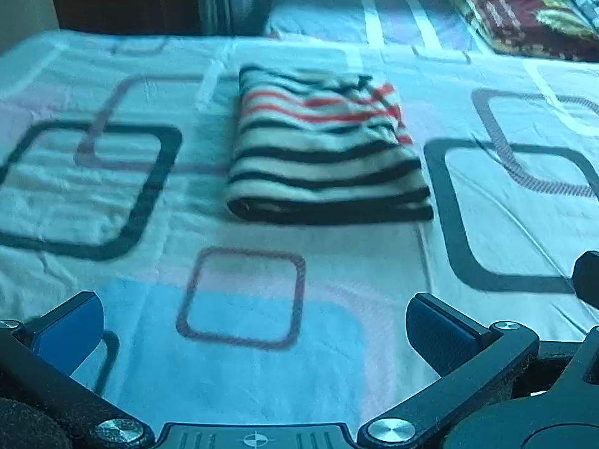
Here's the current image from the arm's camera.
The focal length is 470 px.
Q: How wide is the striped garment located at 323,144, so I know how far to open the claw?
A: 19.8cm
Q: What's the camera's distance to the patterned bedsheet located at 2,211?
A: 50.7cm
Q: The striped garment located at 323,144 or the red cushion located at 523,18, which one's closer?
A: the striped garment
